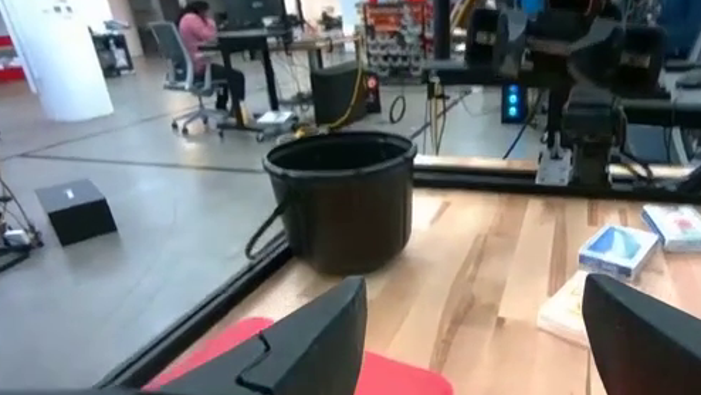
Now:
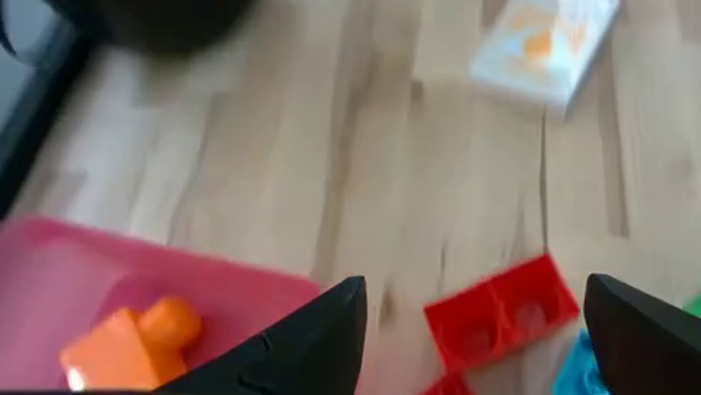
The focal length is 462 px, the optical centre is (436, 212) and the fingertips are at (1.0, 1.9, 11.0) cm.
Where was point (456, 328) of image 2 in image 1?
out of view
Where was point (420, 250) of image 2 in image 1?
out of view
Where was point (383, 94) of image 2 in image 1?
[477, 319]
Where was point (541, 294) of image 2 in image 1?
out of view
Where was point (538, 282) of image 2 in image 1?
out of view
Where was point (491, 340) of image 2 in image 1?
out of view
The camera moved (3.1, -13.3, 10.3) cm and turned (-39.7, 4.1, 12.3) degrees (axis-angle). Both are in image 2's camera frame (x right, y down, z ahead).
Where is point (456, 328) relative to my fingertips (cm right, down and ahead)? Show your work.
Match in image 1: out of view, so can't triangulate
Estimated depth ≈ 20.2 cm
Right of the camera = (x − centre x) × depth ÷ focal length = (456 − 436) × 20.2 ÷ 462 = 0.9 cm
Down from the camera = (y − centre y) × depth ÷ focal length = (328 − 212) × 20.2 ÷ 462 = 5.1 cm
Offset = (right, down, depth) − fingertips = (0.9, 5.1, 20.2) − (1.0, 1.9, 11.0) = (-0.1, 3.2, 9.2) cm
Would the fingertips close on that exact spot? no
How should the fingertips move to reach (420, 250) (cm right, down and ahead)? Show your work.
Match in image 1: out of view, so can't triangulate
Estimated depth ≈ 25.7 cm
Right of the camera = (x − centre x) × depth ÷ focal length = (420 − 436) × 25.7 ÷ 462 = -0.9 cm
Down from the camera = (y − centre y) × depth ÷ focal length = (250 − 212) × 25.7 ÷ 462 = 2.1 cm
Offset = (right, down, depth) − fingertips = (-0.9, 2.1, 25.7) − (1.0, 1.9, 11.0) = (-1.9, 0.2, 14.7) cm
Would the fingertips close on that exact spot? no
